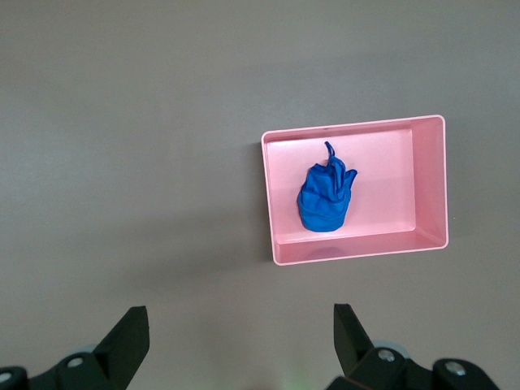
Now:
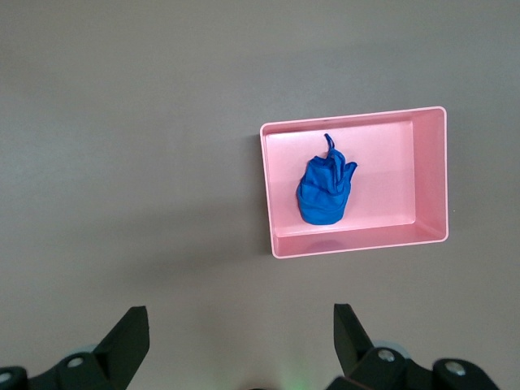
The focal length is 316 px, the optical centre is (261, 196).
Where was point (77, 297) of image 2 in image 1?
[79, 304]
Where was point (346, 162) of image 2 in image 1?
[346, 169]
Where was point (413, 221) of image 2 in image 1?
[413, 228]
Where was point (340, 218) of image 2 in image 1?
[341, 225]
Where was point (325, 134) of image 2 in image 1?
[325, 142]
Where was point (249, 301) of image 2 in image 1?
[250, 307]
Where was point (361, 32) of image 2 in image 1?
[360, 42]
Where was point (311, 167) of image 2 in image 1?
[312, 175]
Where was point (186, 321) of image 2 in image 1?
[187, 328]
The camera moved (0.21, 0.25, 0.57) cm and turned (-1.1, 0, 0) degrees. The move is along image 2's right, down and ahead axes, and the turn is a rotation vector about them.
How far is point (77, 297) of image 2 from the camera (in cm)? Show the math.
Match in image 1: (79, 304)
Lens distortion: small
With the camera's turn undone = (79, 304) rotated by (1.1, 0, 0) degrees = (80, 297)
Disparity in x = 80 − 77 = 3 px, too small to triangulate
Estimated depth ≈ 67.8 cm
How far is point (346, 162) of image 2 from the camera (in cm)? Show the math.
Match in image 1: (346, 169)
Lens distortion: small
With the camera's turn undone = (346, 169) rotated by (1.1, 0, 0) degrees = (346, 163)
Disparity in y = 163 − 162 = 1 px, too small to triangulate
Estimated depth ≈ 63.7 cm
